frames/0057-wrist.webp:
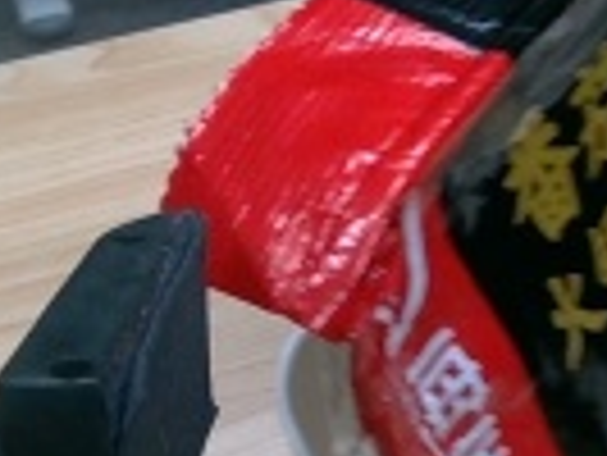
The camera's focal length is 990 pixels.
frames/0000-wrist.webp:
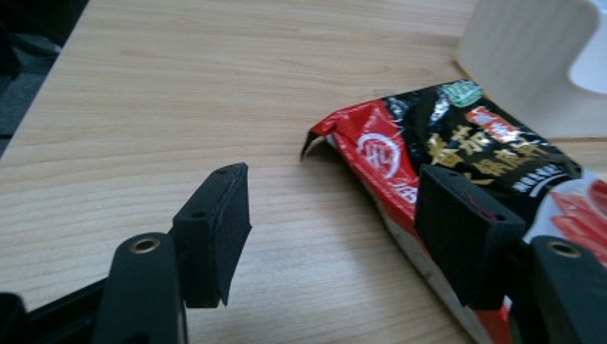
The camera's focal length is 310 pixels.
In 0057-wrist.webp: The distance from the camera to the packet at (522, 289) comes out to 18 centimeters.
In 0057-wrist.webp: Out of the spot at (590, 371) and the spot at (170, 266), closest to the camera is the spot at (170, 266).
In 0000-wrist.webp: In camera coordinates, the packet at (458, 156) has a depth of 19 centimeters.
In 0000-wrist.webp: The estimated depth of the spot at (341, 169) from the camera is 19 centimeters.
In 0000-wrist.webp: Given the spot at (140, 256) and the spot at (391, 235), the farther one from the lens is the spot at (391, 235).
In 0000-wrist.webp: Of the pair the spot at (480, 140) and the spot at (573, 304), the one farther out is the spot at (480, 140).
